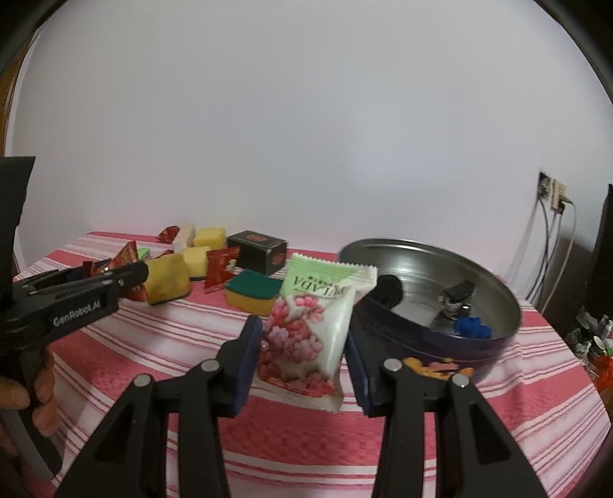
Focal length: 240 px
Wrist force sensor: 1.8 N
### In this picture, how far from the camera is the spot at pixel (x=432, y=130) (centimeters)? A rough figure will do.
35 cm

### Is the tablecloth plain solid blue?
No, it's red and white striped

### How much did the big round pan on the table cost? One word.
Unknown

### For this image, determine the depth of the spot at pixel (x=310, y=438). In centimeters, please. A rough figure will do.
14 cm

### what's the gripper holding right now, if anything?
A pink, white and green packet

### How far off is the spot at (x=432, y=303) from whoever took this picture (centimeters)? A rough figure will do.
32 cm

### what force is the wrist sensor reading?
1.8 N

